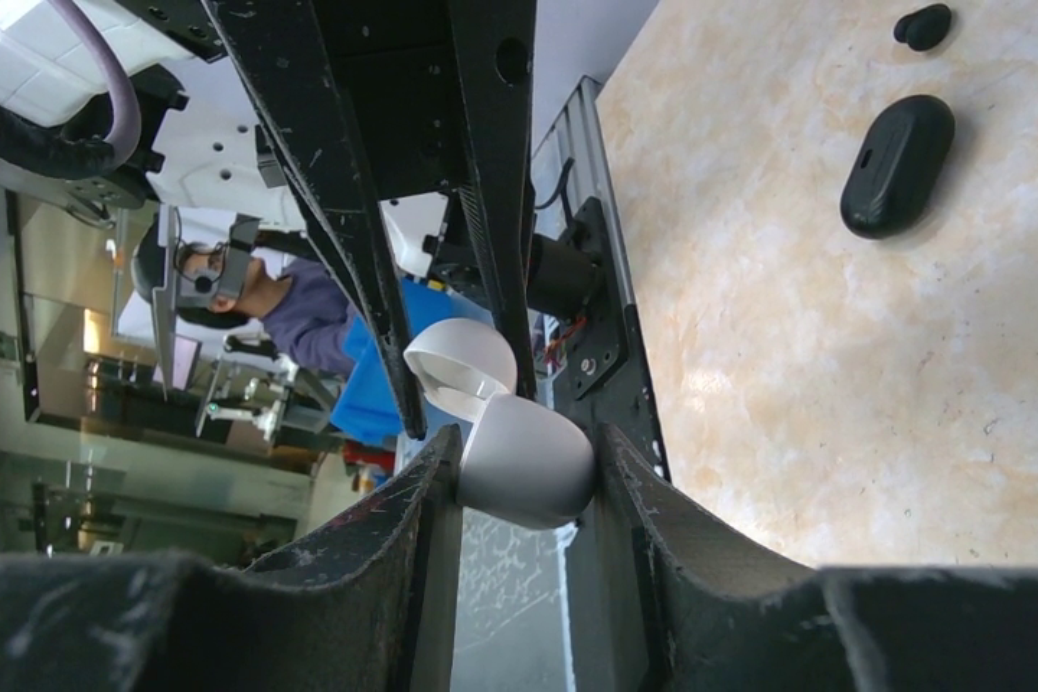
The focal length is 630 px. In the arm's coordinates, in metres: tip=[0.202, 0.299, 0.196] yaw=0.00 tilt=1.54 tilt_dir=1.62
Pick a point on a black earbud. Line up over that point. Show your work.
Black earbud: at (920, 29)
Where the gripper would land: (969, 561)
Gap right in the image: about 0.083 m (measured in the arm's xy plane; from this camera angle, the point appears left of the landing spot)
Gap up in the image: about 0.231 m
Image right, in the arm's axes = (cos(yaw), sin(yaw)) = (cos(0.00), sin(0.00)) = (1.000, 0.000)
Image up, in the arm's axes = (-sin(yaw), cos(yaw)) = (0.000, 1.000)
Move = gap right * image right + gap up * image up = 0.083 * (1.000, 0.000) + 0.231 * (0.000, 1.000) = (0.083, 0.231) m
Target = tip + move = (0.202, 0.299) + (0.083, 0.231) = (0.285, 0.530) m
Distance to move = sqrt(0.083^2 + 0.231^2) = 0.245 m
Lined up before the move (within 0.02 m)? 0.245 >= 0.02, so no
